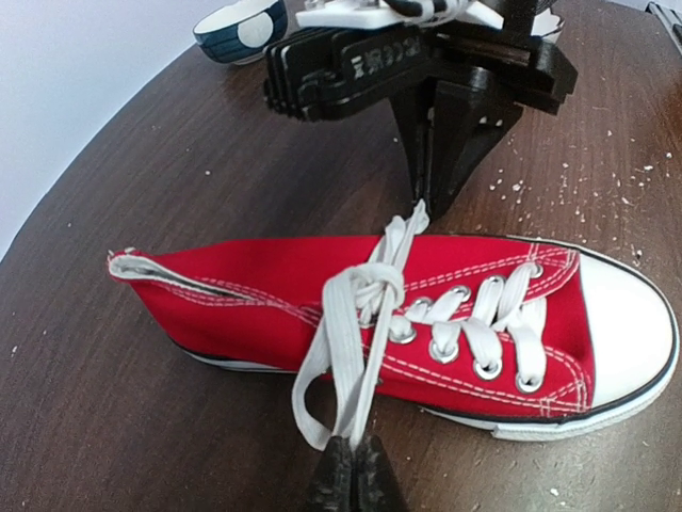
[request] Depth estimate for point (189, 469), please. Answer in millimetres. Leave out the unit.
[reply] 154
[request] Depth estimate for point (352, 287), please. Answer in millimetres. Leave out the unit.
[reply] 123
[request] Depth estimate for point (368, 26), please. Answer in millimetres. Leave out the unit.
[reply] 83
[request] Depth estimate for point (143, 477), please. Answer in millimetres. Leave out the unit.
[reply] 155
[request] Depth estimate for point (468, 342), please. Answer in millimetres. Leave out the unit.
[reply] 112
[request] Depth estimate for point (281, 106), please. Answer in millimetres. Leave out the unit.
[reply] 101
